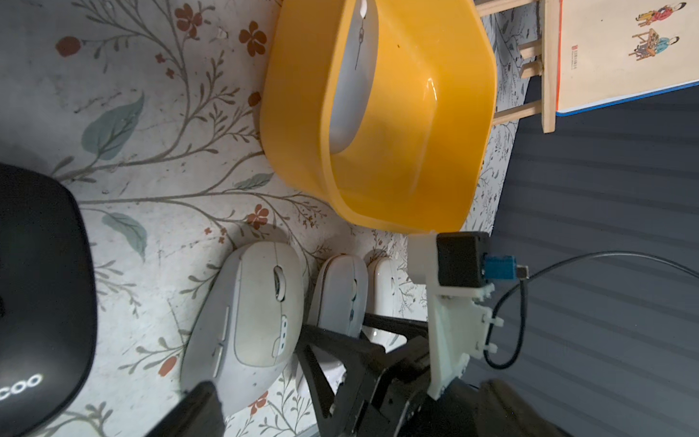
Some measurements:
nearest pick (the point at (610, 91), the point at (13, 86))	The point at (13, 86)
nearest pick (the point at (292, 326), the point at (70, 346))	The point at (70, 346)
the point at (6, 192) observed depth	3.9 inches
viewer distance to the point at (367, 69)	8.4 inches
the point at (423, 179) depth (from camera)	13.7 inches
